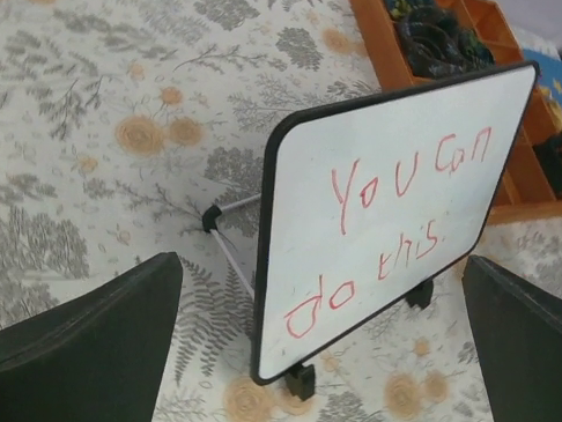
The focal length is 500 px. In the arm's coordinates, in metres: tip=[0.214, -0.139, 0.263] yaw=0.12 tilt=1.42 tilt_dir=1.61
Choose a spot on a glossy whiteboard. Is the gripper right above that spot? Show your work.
Glossy whiteboard: pixel (385, 162)
Where the gripper would land: (158, 394)
Offset right in the image ≈ 0.094 m
Offset up in the image ≈ 0.131 m
Image right, in the arm's axes = (cos(yaw), sin(yaw)) = (cos(0.12), sin(0.12)) = (0.993, 0.120)
Image up, in the arm's axes = (-sin(yaw), cos(yaw)) = (-0.120, 0.993)
Move = offset right × image right + offset up × image up = 0.094 × (0.993, 0.120) + 0.131 × (-0.120, 0.993) = (0.078, 0.141) m
Target = tip + move = (0.214, -0.139) + (0.078, 0.141) = (0.292, 0.002) m
Length of the move = √(0.078² + 0.141²) = 0.161 m
Lined up (within 0.02 m)? 0.161 ≥ 0.02, so no
